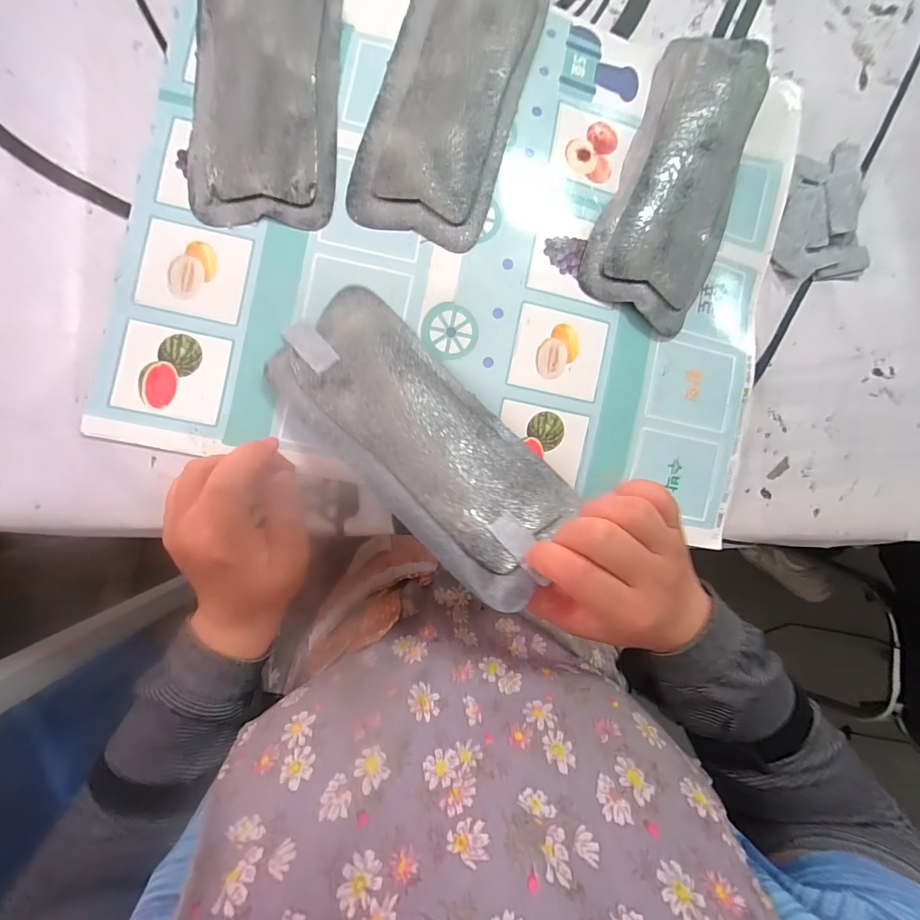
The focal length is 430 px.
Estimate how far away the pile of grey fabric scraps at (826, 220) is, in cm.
35.6
